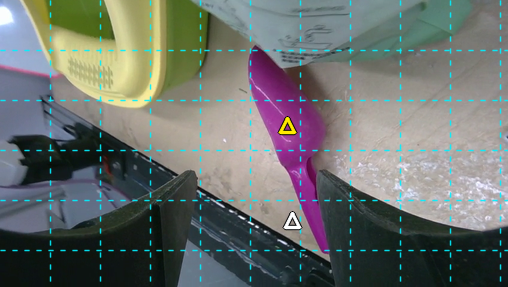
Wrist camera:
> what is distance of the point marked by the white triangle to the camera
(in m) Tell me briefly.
Its depth is about 0.33 m.
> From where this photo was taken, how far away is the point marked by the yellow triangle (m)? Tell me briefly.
Somewhere near 0.23 m.
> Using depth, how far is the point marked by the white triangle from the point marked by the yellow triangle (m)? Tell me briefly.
Looks like 0.15 m.
